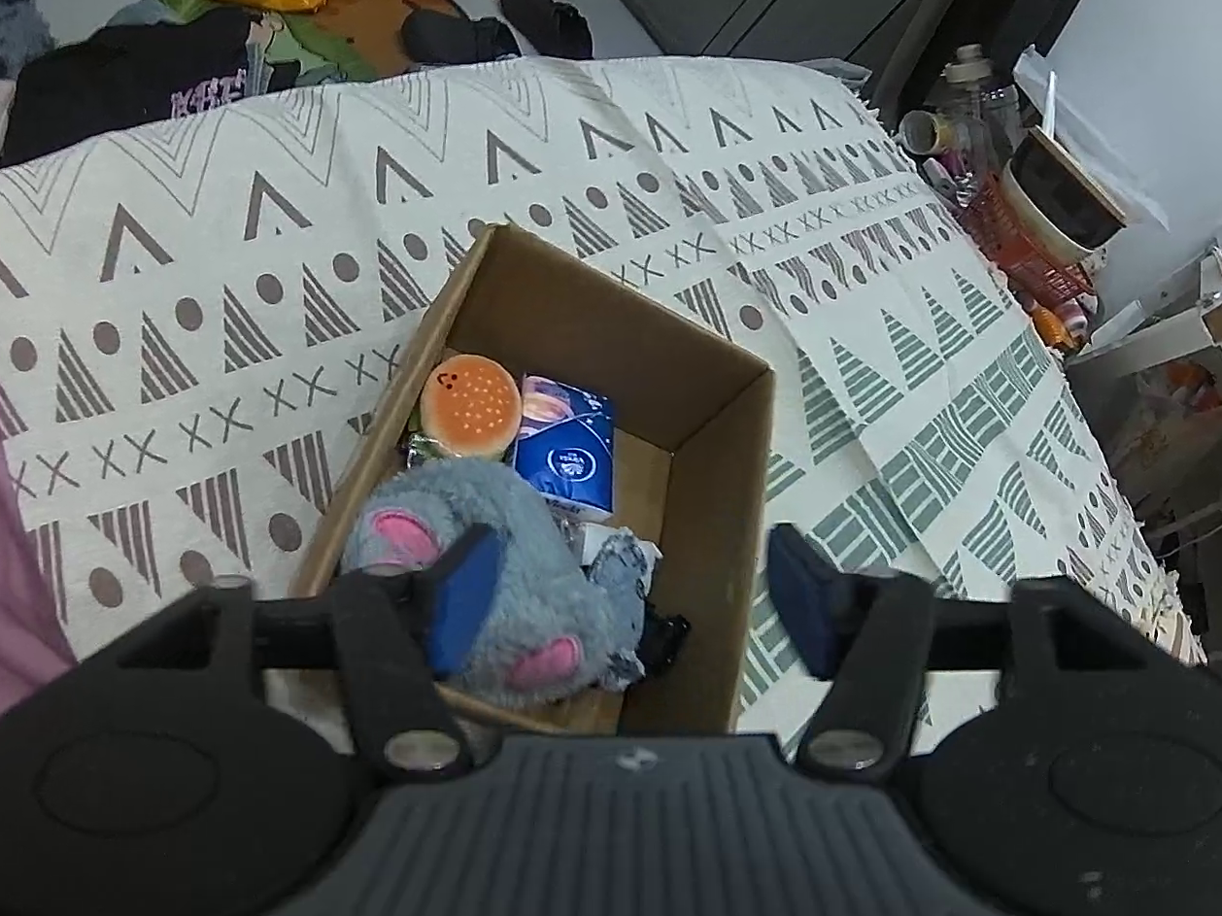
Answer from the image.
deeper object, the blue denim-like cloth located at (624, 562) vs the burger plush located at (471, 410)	burger plush
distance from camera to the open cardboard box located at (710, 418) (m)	0.379
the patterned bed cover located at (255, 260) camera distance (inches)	13.4
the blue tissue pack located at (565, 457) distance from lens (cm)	34.1
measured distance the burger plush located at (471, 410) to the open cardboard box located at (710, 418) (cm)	12.7
